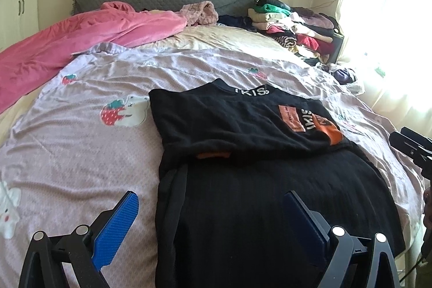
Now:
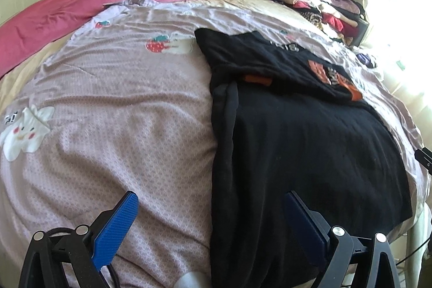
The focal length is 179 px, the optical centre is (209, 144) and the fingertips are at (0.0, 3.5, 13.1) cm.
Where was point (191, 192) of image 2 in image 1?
out of view
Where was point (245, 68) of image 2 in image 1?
[197, 145]
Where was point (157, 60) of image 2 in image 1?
[108, 138]
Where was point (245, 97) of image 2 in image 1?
[195, 184]
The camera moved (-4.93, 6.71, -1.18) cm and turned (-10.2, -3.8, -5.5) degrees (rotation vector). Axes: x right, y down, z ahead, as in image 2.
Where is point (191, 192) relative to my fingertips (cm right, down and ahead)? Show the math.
Same point in image 1: out of view, so can't triangulate
Depth ≈ 14.0 cm
Right of the camera = (x − centre x) × depth ÷ focal length = (191 − 209) × 14.0 ÷ 179 = -1.4 cm
Down from the camera = (y − centre y) × depth ÷ focal length = (192 − 144) × 14.0 ÷ 179 = 3.8 cm
From the fingertips = (right, down, depth) − fingertips = (-1.4, 3.8, 14.0) − (0.0, 3.5, 13.1) = (-1.4, 0.3, 0.9) cm
Would closing now pinch that exact spot? maybe
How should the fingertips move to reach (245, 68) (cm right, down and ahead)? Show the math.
Same point in image 1: (197, 145)
Lens distortion: too large to triangulate
Depth ≈ 22.5 cm
Right of the camera ≈ 5.0 cm
Down from the camera ≈ -10.5 cm
From the fingertips = (right, down, depth) − fingertips = (5.0, -10.5, 22.5) − (0.0, 3.5, 13.1) = (5.0, -14.0, 9.4) cm
Would closing now pinch that exact spot? no
